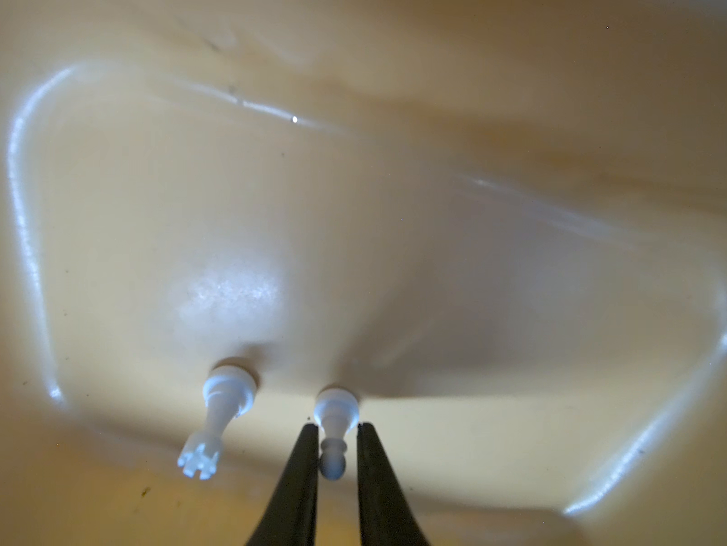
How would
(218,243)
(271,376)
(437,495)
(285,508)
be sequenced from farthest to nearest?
(437,495), (271,376), (218,243), (285,508)

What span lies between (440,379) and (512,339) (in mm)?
26

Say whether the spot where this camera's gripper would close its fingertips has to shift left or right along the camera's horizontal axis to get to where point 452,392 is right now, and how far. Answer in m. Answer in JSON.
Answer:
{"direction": "right", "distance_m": 0.040}

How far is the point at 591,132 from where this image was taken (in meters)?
0.081

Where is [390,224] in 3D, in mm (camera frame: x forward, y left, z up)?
(84, -7, 13)

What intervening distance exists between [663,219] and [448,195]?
5.9 centimetres

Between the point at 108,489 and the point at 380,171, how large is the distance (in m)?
0.145

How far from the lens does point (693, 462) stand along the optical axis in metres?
0.110

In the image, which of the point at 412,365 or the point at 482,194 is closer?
the point at 482,194

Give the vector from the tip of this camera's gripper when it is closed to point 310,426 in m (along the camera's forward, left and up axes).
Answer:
(-0.005, 0.006, 0.006)

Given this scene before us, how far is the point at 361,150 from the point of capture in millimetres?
76

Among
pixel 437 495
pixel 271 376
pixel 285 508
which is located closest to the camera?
pixel 285 508

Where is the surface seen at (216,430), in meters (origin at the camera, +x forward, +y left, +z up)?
(0.090, 0.045, -0.044)

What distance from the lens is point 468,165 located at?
81 mm

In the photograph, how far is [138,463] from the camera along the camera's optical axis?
116 millimetres

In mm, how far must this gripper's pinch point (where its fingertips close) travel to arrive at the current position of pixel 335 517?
59

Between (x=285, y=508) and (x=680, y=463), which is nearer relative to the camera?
(x=285, y=508)

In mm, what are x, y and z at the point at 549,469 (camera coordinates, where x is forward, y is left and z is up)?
(126, -71, -70)

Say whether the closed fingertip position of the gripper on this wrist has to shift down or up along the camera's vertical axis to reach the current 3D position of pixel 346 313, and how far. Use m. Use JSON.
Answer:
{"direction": "up", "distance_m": 0.036}

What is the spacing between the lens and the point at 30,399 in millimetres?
101

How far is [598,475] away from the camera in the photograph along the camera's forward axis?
0.126 meters

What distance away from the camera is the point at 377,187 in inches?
3.15

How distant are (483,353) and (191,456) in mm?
91

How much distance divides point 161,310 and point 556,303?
0.122m

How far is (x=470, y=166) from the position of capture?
0.081 meters

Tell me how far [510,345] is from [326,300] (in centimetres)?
5.9
